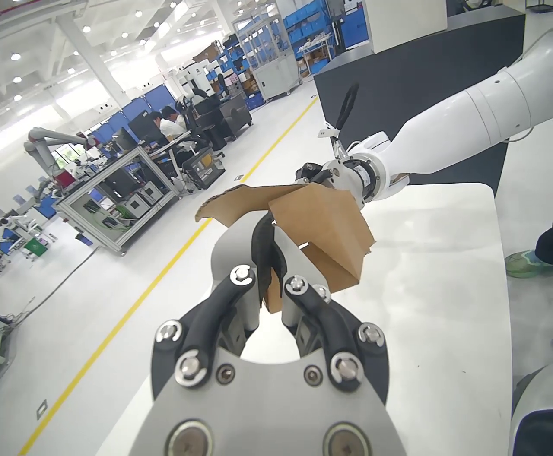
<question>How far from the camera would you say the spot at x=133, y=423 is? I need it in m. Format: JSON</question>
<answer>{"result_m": 0.390}</answer>
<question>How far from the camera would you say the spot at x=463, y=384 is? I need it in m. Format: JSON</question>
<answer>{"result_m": 0.239}</answer>
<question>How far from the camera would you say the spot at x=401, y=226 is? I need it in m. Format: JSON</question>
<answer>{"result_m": 0.445}</answer>
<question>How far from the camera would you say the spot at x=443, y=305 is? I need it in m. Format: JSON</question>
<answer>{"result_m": 0.313}</answer>
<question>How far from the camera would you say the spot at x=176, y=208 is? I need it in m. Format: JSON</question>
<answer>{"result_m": 2.953}</answer>
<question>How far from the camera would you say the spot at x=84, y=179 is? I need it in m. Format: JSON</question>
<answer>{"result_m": 2.449}</answer>
